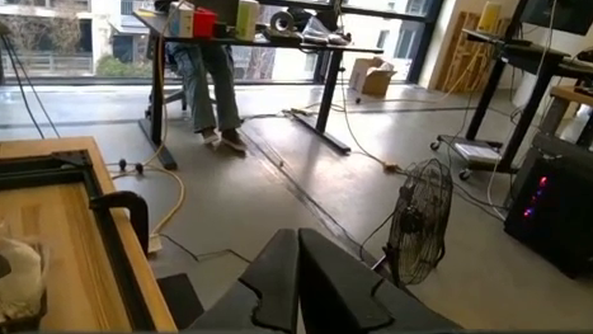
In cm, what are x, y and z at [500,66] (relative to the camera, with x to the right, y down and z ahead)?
(160.4, -79.1, 337.6)

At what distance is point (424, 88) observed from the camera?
5.54 metres

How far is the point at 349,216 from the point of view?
7.865 feet

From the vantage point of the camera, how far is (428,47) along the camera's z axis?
17.850ft

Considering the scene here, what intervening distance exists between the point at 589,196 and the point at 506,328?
2.925 feet

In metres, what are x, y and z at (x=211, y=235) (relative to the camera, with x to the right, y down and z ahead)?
(-0.419, 0.335, 1.983)

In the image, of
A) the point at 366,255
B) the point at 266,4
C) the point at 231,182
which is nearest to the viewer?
the point at 366,255

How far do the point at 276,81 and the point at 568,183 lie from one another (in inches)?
111.88

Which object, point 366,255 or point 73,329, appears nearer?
point 73,329

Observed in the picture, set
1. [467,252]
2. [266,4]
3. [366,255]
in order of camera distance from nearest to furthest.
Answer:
1. [366,255]
2. [467,252]
3. [266,4]

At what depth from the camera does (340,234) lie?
7.229 feet

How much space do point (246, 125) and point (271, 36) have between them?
3.194 feet

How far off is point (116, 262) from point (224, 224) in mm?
1587

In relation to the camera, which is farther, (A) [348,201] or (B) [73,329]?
(A) [348,201]

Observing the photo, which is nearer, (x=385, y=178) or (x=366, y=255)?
(x=366, y=255)

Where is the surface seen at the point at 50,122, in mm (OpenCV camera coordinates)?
(-1685, -304, 2671)

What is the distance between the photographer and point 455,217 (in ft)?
8.49

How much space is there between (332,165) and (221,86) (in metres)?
0.95

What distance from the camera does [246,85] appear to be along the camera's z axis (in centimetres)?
417.4

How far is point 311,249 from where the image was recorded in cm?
9.0

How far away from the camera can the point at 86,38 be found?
3234mm

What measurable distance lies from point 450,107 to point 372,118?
1361 millimetres

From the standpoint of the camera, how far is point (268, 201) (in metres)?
2.37
